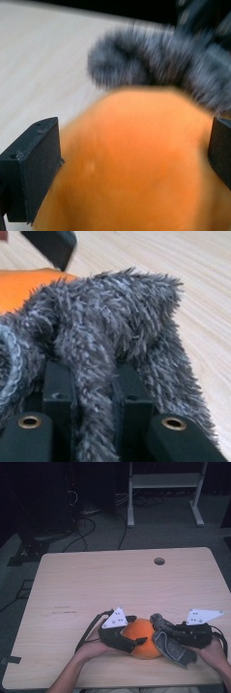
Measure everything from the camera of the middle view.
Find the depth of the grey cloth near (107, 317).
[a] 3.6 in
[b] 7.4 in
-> a
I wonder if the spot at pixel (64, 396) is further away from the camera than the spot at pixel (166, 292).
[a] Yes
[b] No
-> b
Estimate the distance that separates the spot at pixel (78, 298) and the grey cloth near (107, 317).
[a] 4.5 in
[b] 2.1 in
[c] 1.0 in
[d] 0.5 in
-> d
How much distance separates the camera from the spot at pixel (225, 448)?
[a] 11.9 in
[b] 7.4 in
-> b
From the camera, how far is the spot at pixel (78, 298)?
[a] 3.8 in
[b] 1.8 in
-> a
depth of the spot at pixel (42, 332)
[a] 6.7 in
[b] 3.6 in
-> b
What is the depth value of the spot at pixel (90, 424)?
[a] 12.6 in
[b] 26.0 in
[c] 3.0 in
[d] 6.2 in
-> c
